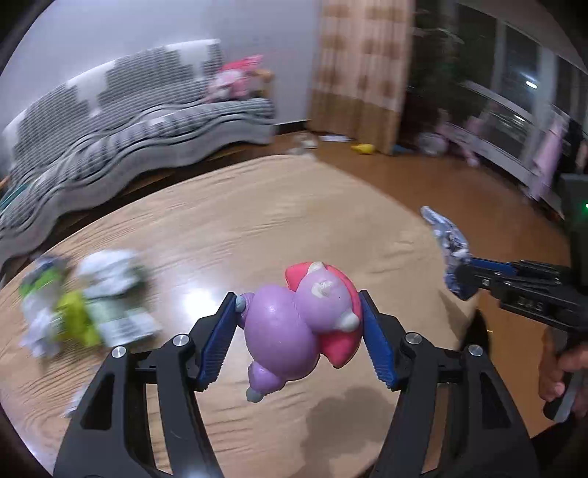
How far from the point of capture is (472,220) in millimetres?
1137

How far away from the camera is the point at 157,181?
78.0 centimetres

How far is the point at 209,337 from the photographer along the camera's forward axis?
0.076 meters

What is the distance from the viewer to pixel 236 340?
0.201m

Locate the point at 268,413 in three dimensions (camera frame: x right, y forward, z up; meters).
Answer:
(-0.023, 0.151, -0.150)

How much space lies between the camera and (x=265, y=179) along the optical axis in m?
0.426

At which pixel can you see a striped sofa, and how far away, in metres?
[121,121], 0.848 metres

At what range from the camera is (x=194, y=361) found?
6.4 centimetres

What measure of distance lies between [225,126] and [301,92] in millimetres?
1361

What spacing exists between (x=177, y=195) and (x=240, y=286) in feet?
0.829

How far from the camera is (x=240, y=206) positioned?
1.185 ft

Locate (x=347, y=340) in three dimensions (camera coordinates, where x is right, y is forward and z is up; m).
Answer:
(0.024, 0.092, -0.045)

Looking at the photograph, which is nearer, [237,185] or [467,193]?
[237,185]

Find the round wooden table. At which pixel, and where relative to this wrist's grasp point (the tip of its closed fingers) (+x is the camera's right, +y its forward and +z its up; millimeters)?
[257,206], offset (-59, 232, 88)

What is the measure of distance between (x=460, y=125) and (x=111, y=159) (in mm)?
3150

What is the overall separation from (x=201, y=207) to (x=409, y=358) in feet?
1.199

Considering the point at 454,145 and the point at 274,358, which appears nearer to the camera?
the point at 274,358

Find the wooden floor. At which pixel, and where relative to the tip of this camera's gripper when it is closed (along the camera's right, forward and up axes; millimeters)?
[392,178], offset (679, 1294, 453)

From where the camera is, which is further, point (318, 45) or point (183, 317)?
point (318, 45)

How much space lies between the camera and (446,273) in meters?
0.192
